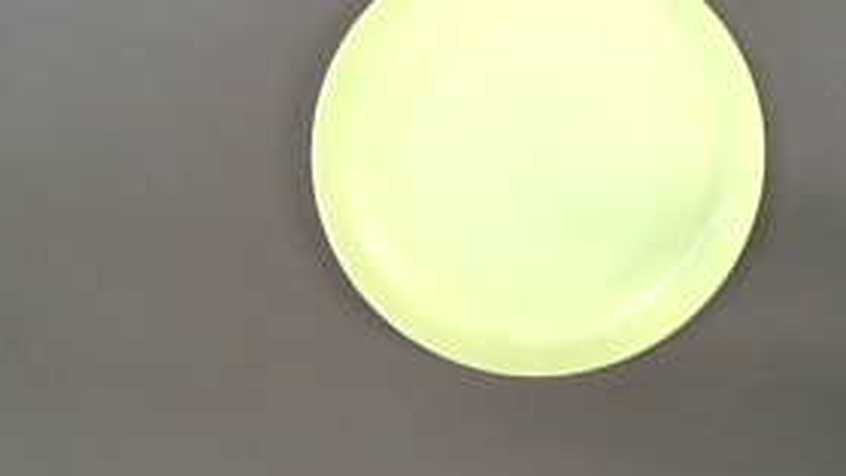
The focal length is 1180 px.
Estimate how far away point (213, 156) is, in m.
0.507
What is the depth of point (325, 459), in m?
0.519
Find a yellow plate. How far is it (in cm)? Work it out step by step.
Pixel: (538, 128)
Endpoints: (313, 153), (762, 153)
Size in the image = 762 - 313 = 449 px
Real size ≈ 18.5 cm
Distance = focal length × real size / size in the image = 1180 × 18.5 / 449 = 48.6 cm
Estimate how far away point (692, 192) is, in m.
0.491
